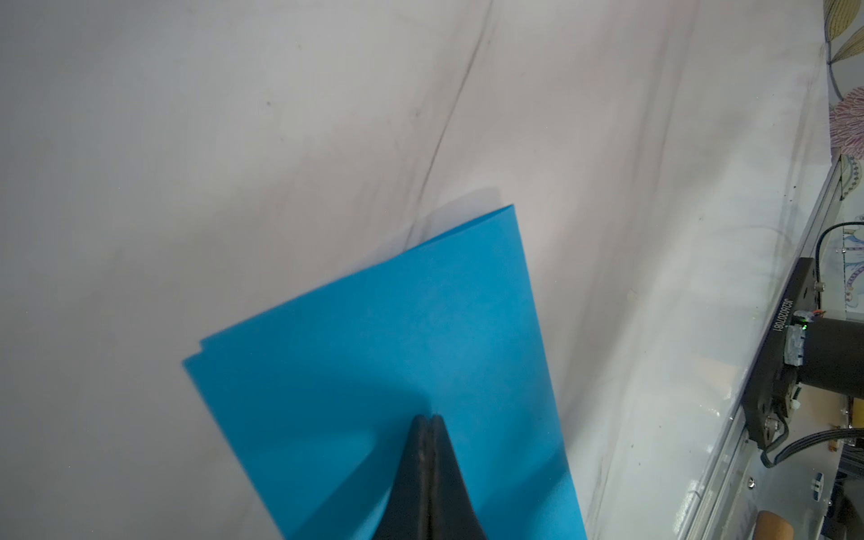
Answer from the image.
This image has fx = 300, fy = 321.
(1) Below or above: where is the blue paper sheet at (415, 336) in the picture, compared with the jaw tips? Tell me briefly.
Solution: In the picture, the blue paper sheet at (415, 336) is above the jaw tips.
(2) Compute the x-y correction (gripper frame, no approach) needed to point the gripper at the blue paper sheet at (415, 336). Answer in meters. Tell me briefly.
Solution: You'd move 0.003 meters to the left and 0.027 meters up.
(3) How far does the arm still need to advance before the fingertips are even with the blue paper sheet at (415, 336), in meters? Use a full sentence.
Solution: The along-axis distance from the fingertips to the blue paper sheet at (415, 336) works out to 0.013 meters.
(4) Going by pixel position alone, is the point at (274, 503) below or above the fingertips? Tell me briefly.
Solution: In the image, the point at (274, 503) is below the fingertips.
